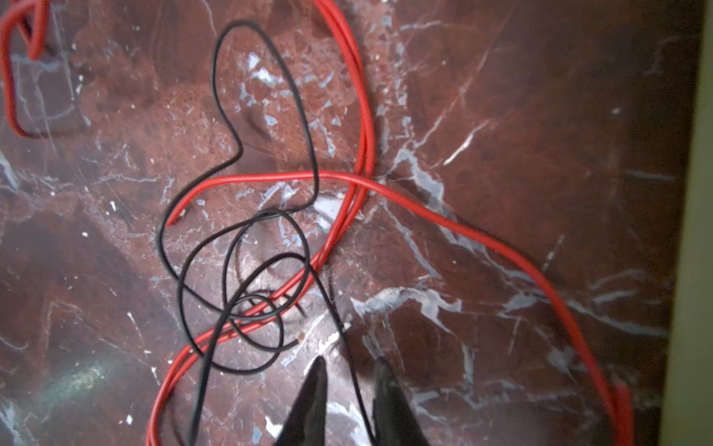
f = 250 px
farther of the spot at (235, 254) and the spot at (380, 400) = The spot at (235, 254)
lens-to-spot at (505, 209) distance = 0.09 metres
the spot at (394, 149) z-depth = 0.10 metres
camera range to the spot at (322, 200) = 0.11 metres
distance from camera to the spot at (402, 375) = 0.10 metres
